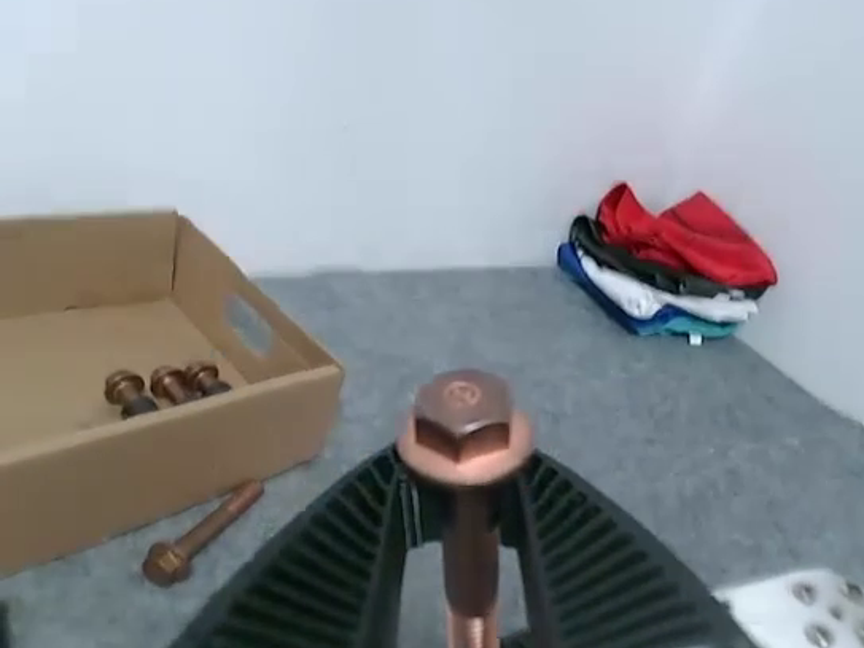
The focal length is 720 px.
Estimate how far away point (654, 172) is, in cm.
78.6
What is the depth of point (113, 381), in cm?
39.4
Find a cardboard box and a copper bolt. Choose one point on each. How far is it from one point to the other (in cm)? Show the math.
Cardboard box: at (132, 292), depth ≈ 47.3 cm
Copper bolt: at (167, 562), depth ≈ 31.3 cm
Offset across the image ≈ 16.0 cm
Depth offset = 47.3 - 31.3 = 16.0 cm
Distance = √(offset across the image² + depth offset²) = √(16.0² + 16.0²) = 22.6 cm
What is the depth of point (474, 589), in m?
0.140
